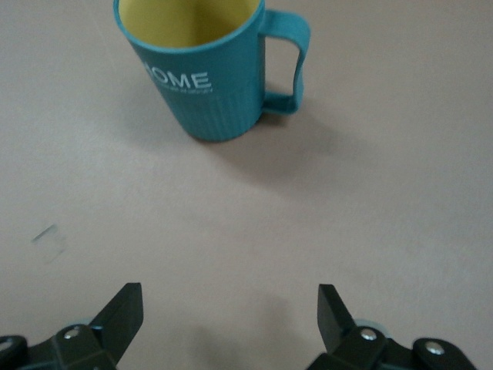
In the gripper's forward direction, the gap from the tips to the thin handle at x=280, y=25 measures 0.9 centimeters.
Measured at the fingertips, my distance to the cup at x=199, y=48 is 13.3 centimeters.
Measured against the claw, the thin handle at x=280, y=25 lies right.
